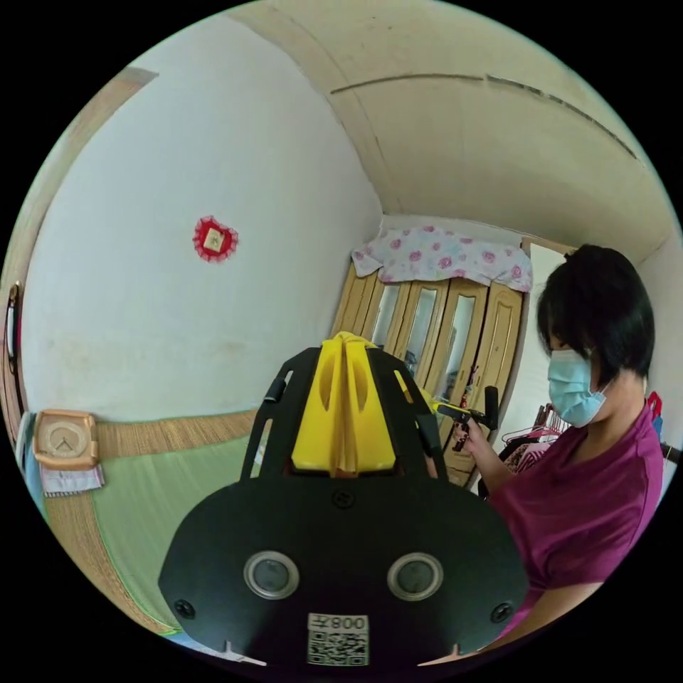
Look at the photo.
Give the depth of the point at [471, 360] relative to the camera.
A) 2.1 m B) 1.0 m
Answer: A
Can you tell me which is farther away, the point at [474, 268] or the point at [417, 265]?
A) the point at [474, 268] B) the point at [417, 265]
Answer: B
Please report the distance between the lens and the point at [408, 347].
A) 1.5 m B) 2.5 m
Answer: B
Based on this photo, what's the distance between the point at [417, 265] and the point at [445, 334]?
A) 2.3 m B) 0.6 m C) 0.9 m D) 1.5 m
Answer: C
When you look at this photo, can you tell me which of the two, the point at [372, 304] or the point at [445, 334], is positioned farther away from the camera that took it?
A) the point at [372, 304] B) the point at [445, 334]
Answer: A
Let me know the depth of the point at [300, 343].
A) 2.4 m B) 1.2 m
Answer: A
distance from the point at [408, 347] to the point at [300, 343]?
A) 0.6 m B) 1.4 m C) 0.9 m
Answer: B
